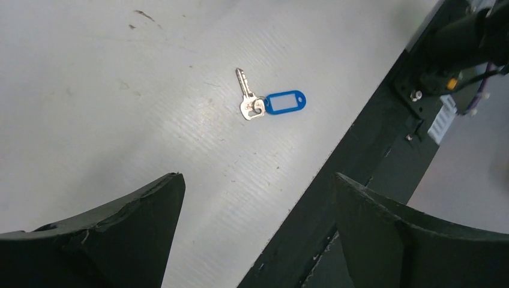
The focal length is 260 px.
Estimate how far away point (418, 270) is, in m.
0.066
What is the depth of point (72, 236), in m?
0.061
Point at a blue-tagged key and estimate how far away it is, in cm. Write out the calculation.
Pixel: (283, 102)
Edges: (283, 92), (287, 112)
Size in the image = √((287 − 283)² + (112 − 92)²) = 20 px
Real size ≈ 2.1 cm
Distance = focal length × real size ÷ size in the image = 260 × 2.1 ÷ 20 = 27.3 cm
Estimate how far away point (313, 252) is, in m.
0.287
